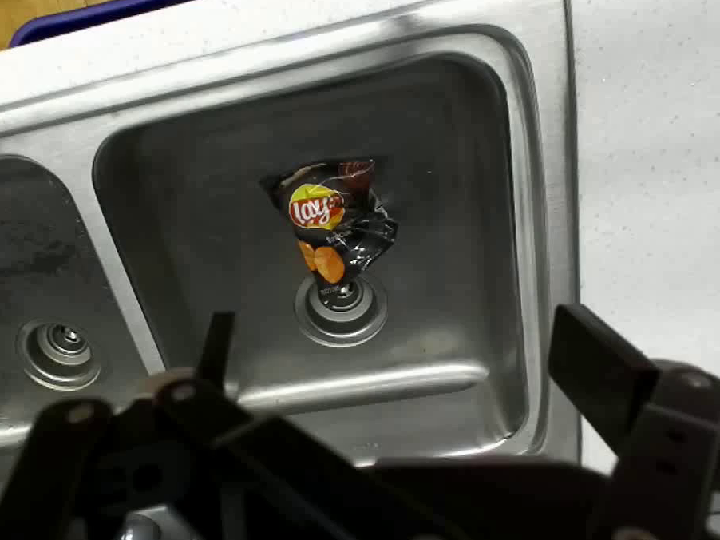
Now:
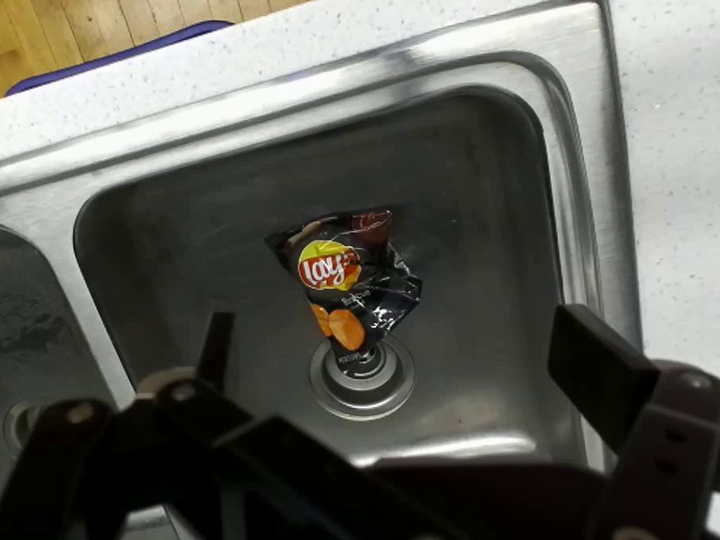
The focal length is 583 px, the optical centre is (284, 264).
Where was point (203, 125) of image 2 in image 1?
[211, 76]
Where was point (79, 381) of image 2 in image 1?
[88, 304]
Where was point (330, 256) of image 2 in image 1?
[318, 199]
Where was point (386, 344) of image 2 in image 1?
[363, 280]
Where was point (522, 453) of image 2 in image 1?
[477, 380]
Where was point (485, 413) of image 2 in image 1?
[447, 344]
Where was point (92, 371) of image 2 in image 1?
[102, 291]
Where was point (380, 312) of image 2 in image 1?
[359, 250]
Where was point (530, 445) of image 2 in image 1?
[484, 372]
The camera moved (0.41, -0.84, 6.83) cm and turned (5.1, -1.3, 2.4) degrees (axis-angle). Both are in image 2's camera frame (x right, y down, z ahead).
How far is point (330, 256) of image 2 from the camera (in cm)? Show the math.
Match in image 1: (318, 199)
Lens distortion: small
With the camera's turn undone = (318, 199) rotated by (-5.1, 1.3, -2.4) degrees = (329, 249)
Disparity in y = 249 − 256 = -7 px, too small to triangulate
Depth by eye ≈ 54.1 cm
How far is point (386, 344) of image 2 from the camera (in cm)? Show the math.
Match in image 1: (363, 280)
Lens distortion: small
With the camera's turn undone = (363, 280) rotated by (-5.1, 1.3, -2.4) degrees = (379, 329)
Disparity in y = 329 − 344 = -15 px
Pixels from centre = 329 − 264 = 65 px
Depth = (focal length × move down − pixels from centre × move ahead) / disparity = (583 × (-0.84) − 65 × 6.83) / (-15) = (-489.72 − 443.95) / (-15) = -933.67 / (-15) = 62.2 cm
